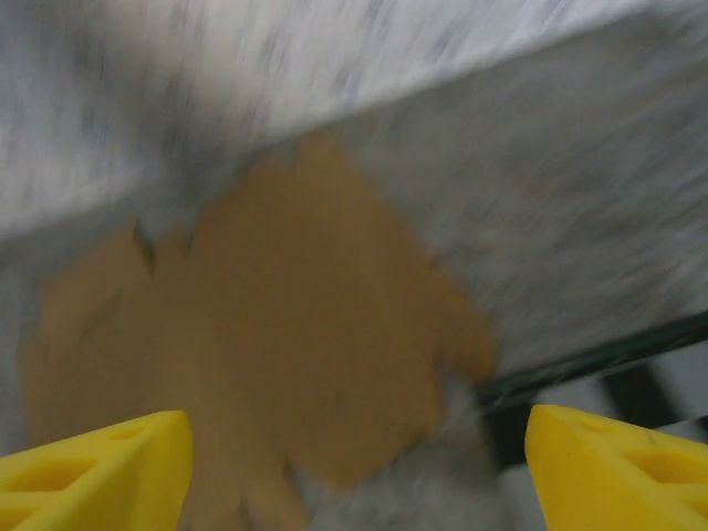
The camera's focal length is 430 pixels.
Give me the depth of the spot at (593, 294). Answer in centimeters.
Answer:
Approximately 34.9 cm
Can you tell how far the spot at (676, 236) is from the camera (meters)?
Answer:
Approximately 0.347 m
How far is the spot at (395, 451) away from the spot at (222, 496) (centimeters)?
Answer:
Approximately 16.0 cm
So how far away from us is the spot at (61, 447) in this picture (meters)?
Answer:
Approximately 0.074 m
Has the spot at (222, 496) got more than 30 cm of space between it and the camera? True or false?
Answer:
True
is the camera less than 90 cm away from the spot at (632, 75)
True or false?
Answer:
True
